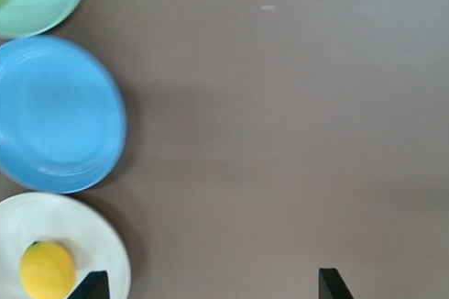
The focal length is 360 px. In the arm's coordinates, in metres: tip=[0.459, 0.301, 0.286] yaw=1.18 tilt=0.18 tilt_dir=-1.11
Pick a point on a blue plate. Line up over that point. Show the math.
Blue plate: at (49, 115)
Where the gripper would land: (254, 136)
Offset right in the image ≈ -0.267 m
Offset up in the image ≈ 0.026 m
Image right, in the arm's axes = (cos(yaw), sin(yaw)) = (cos(1.18), sin(1.18)) = (0.381, 0.925)
Image up, in the arm's axes = (-sin(yaw), cos(yaw)) = (-0.925, 0.381)
Move = offset right * image right + offset up * image up = -0.267 * (0.381, 0.925) + 0.026 * (-0.925, 0.381) = (-0.126, -0.237) m
New position = tip + move = (0.459, 0.301) + (-0.126, -0.237) = (0.333, 0.064) m
Distance to move = sqrt((-0.126)^2 + (-0.237)^2) = 0.268 m
Lined up before moving (within 0.02 m)? 0.268 >= 0.02, so no
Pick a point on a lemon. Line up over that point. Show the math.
Lemon: at (47, 266)
Where the gripper would land: (254, 136)
Offset right in the image ≈ -0.266 m
Offset up in the image ≈ -0.164 m
Image right, in the arm's axes = (cos(yaw), sin(yaw)) = (cos(1.18), sin(1.18)) = (0.381, 0.925)
Image up, in the arm's axes = (-sin(yaw), cos(yaw)) = (-0.925, 0.381)
Move = offset right * image right + offset up * image up = -0.266 * (0.381, 0.925) + (-0.164) * (-0.925, 0.381) = (0.050, -0.309) m
New position = tip + move = (0.459, 0.301) + (0.050, -0.309) = (0.509, -0.008) m
Distance to move = sqrt(0.050^2 + (-0.309)^2) = 0.313 m
Lined up before moving (within 0.02 m)? 0.313 >= 0.02, so no
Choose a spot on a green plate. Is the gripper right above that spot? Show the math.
Green plate: at (40, 2)
Where the gripper would land: (254, 136)
Offset right in the image ≈ -0.256 m
Offset up in the image ≈ 0.163 m
Image right, in the arm's axes = (cos(yaw), sin(yaw)) = (cos(1.18), sin(1.18)) = (0.381, 0.925)
Image up, in the arm's axes = (-sin(yaw), cos(yaw)) = (-0.925, 0.381)
Move = offset right * image right + offset up * image up = -0.256 * (0.381, 0.925) + 0.163 * (-0.925, 0.381) = (-0.248, -0.175) m
New position = tip + move = (0.459, 0.301) + (-0.248, -0.175) = (0.211, 0.126) m
Distance to move = sqrt((-0.248)^2 + (-0.175)^2) = 0.304 m
Lined up (within 0.02 m)? 0.304 >= 0.02, so no
